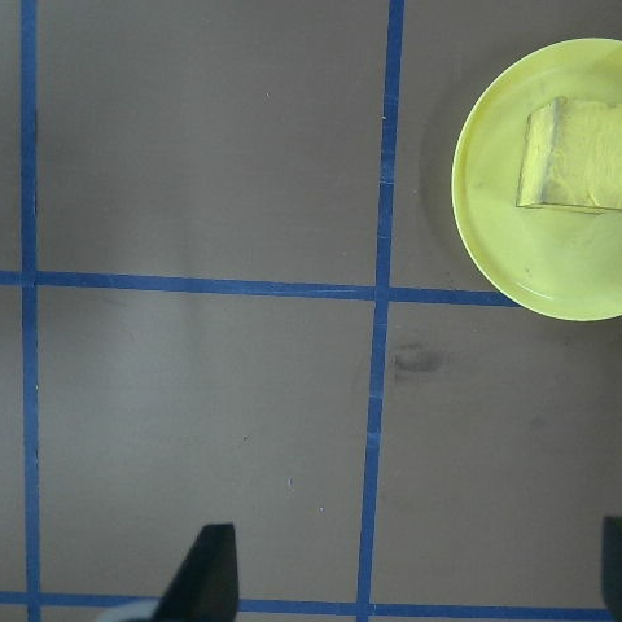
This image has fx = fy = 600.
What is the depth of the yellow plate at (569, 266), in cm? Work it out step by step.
Physical size ~ 18.5 cm
Edges: (588, 39), (588, 319)
Size in pixels = 319 - 39 = 280 px
Distance from the camera = focal length * physical size / size in pixels = 600 * 18.5 / 280 = 39.6 cm
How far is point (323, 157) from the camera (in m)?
0.409
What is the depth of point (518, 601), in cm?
45.5
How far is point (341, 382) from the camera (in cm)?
42.9
